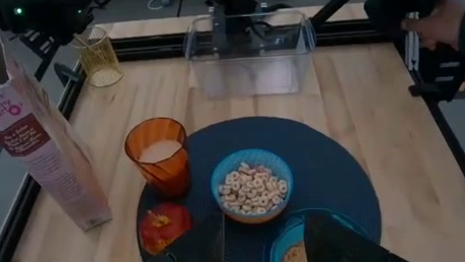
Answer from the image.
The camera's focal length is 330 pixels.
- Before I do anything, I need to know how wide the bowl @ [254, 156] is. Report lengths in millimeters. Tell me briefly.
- Something like 123 mm.
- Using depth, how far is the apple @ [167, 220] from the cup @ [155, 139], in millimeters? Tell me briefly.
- Roughly 150 mm in a straight line.
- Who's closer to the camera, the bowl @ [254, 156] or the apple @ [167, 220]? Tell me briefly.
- The apple is closest.
